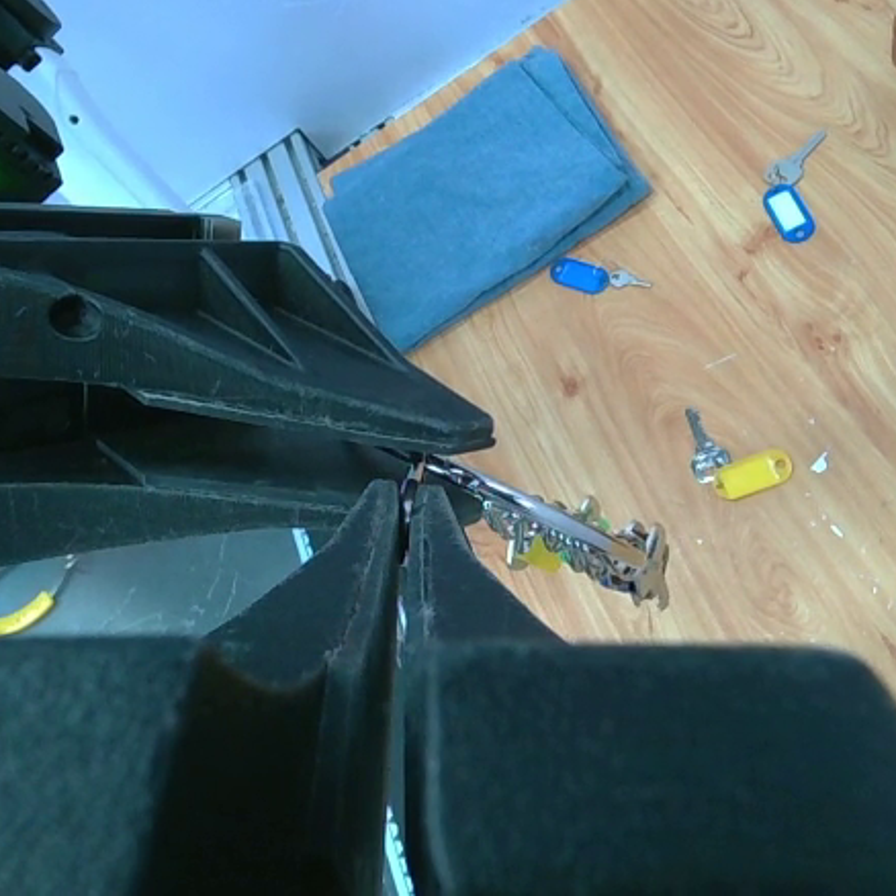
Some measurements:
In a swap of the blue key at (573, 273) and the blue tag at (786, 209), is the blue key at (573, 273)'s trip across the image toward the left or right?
Right.

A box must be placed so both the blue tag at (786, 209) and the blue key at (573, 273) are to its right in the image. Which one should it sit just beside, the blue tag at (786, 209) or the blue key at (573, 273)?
The blue key.

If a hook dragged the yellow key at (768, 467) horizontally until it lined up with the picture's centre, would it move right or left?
Left.

